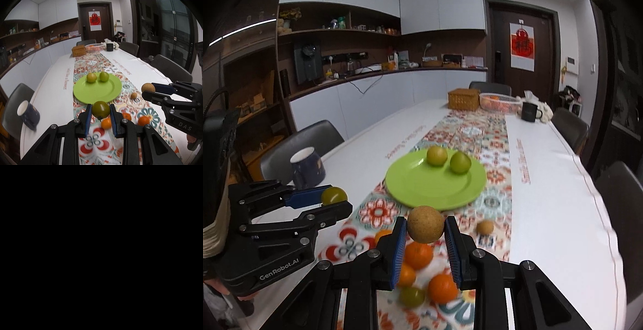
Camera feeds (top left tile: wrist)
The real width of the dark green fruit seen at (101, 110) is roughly 2.8 centimeters.
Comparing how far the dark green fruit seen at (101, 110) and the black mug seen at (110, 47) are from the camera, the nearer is the dark green fruit.
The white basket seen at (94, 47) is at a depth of 85.1 centimeters.
